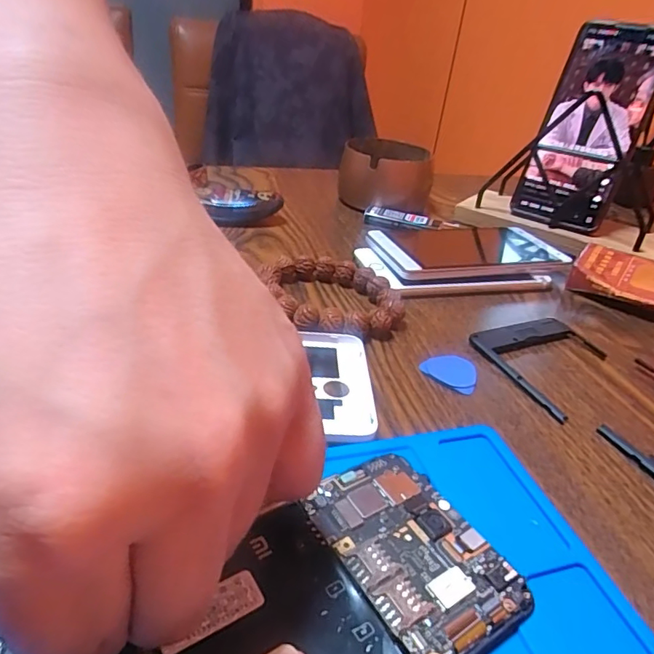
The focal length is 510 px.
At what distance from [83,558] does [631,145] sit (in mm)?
462

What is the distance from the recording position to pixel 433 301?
33.5 centimetres

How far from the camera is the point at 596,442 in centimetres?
23.7

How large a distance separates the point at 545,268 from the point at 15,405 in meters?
0.361

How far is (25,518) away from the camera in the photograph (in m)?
0.080

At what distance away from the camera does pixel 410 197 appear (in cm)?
47.6

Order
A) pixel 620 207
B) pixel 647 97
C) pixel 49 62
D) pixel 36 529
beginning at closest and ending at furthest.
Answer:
pixel 36 529 → pixel 49 62 → pixel 647 97 → pixel 620 207

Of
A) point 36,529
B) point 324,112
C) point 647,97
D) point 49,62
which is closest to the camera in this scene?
point 36,529

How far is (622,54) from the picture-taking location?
1.337 ft

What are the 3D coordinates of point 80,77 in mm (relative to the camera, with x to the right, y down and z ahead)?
(-55, -56, 115)

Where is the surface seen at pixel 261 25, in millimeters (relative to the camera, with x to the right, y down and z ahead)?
(-131, -604, 1025)

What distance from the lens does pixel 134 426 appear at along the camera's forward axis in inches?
3.49

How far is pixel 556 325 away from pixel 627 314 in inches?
2.83

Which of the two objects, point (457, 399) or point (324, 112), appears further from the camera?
point (324, 112)

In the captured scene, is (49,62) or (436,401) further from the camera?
(436,401)

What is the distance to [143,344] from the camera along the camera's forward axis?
9.5 cm

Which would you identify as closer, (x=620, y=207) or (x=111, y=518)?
(x=111, y=518)

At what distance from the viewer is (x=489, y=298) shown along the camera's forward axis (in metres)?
0.350

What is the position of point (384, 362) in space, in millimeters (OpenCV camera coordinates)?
(31, 19, 273)

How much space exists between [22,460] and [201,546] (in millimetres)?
40

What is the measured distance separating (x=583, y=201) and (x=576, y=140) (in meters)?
0.053

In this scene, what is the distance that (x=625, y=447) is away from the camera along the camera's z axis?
233 millimetres

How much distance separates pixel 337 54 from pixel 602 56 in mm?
712
